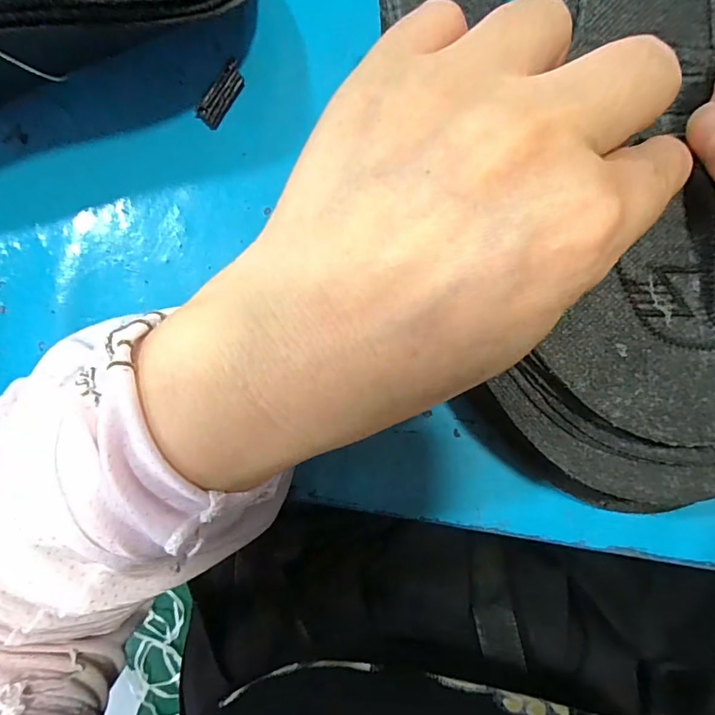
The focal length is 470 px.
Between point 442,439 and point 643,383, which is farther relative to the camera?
point 442,439

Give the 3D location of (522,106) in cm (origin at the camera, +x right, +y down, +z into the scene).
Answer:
(3.5, -5.3, 10.0)

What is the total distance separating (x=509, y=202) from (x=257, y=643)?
313 mm

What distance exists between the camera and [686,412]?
0.510 ft

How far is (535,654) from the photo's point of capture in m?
0.282

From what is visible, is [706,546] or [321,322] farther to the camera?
[706,546]

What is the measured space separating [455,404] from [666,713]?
263 mm

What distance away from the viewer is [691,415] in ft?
0.509

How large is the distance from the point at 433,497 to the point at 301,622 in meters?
0.148

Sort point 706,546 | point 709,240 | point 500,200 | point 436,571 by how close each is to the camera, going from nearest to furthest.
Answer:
point 500,200 < point 709,240 < point 706,546 < point 436,571

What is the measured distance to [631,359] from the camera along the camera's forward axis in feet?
0.509

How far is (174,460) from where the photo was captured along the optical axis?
0.120 meters

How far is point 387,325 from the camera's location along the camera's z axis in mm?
106

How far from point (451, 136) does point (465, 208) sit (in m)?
0.016

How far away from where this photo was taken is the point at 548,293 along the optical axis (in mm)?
104

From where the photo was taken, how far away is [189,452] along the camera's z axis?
11.8 centimetres

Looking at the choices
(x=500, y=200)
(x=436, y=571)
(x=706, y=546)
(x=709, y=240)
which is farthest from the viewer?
(x=436, y=571)

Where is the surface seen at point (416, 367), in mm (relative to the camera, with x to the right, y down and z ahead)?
(14, 2, 110)

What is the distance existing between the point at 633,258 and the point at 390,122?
0.323 ft

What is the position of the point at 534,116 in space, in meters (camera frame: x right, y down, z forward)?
(0.037, -0.051, 0.099)

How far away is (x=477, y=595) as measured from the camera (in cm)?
29.9

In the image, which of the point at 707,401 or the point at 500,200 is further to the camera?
the point at 707,401

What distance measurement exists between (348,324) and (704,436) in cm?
13.1
